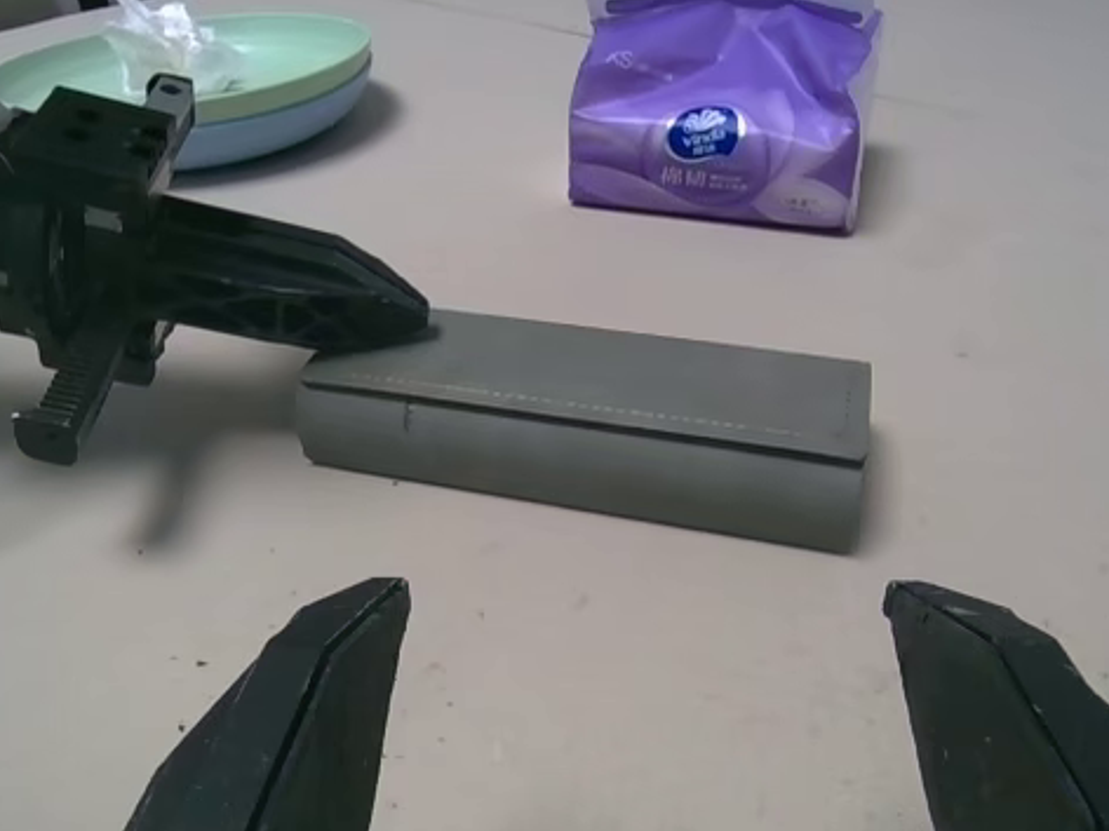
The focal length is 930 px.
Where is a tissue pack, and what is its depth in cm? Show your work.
Pixel: (724, 99)
Edge pixels: (579, 75), (867, 107)
Apparent size = √((867 − 579)² + (107 − 75)²) = 290 px
Physical size ≈ 11.0 cm
Distance = focal length × physical size / apparent size = 930 × 11.0 / 290 = 35.3 cm
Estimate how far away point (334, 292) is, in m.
0.246
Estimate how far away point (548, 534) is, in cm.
24.2
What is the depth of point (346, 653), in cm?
10.1
